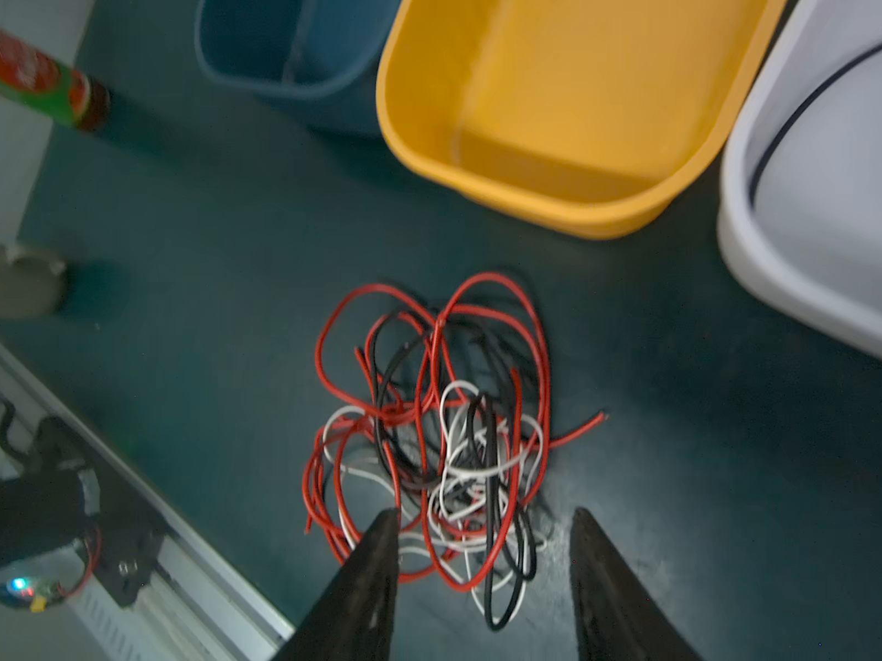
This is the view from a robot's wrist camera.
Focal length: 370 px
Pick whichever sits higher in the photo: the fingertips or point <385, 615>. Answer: In the photo, the fingertips appear higher than point <385, 615>.
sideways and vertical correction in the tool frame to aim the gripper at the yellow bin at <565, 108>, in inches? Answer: The sideways and vertical offset from the gripper's axis to the yellow bin at <565, 108> is 2.1 in to the right and 3.8 in up.
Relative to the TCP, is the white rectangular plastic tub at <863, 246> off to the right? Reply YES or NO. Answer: YES.
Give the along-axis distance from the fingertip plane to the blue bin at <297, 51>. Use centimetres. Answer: Roughly 30.0 cm.
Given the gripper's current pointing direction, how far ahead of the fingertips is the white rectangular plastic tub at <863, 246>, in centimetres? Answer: Roughly 10.5 cm ahead of the tips.
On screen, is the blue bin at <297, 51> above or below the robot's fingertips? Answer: In the picture, the blue bin at <297, 51> is above the robot's fingertips.
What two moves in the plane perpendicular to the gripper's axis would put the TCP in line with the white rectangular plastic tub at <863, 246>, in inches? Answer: Shift 7.0 in to the right and 1.6 in up.
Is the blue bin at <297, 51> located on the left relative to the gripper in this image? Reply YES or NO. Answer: YES.
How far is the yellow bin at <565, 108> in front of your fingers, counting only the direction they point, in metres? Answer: Looks like 0.193 m.
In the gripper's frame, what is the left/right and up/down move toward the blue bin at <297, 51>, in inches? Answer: The alignment correction needed for the blue bin at <297, 51> in the gripper's own frame is 5.8 in to the left and 5.4 in up.
